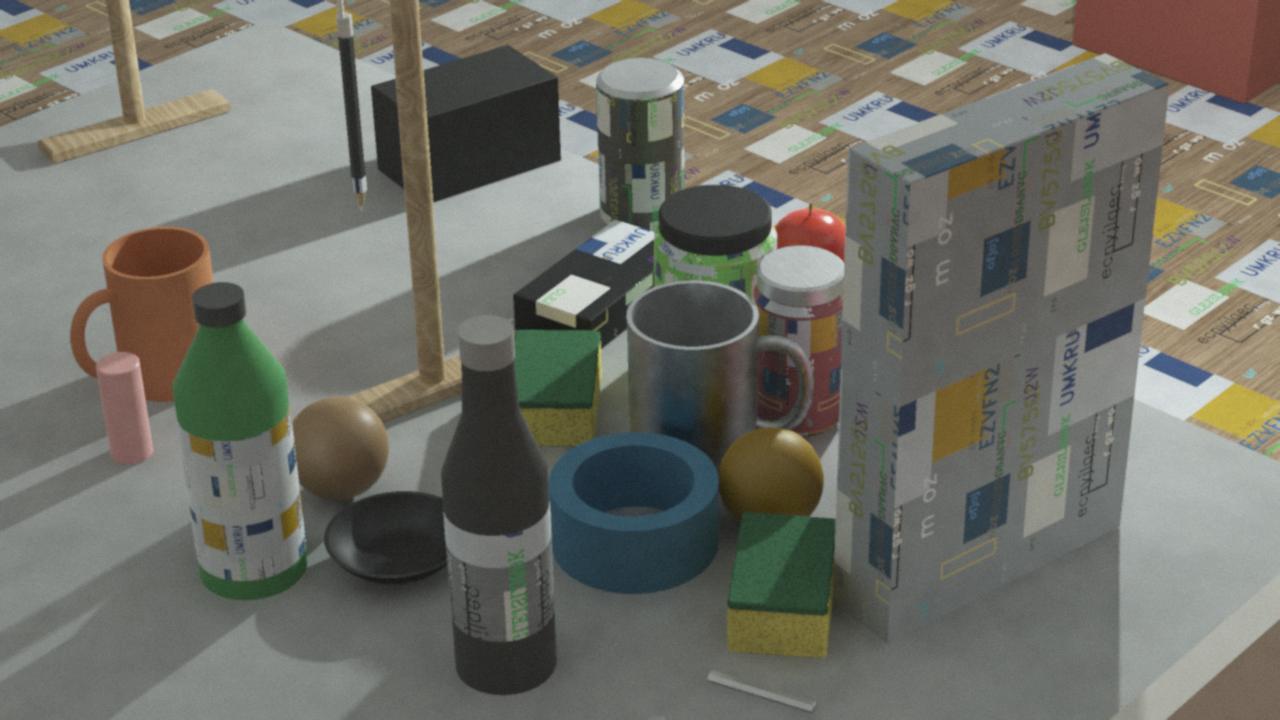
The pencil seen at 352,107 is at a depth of 1.62 meters.
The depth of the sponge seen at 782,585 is 1.40 meters.
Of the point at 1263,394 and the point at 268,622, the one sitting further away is the point at 1263,394.
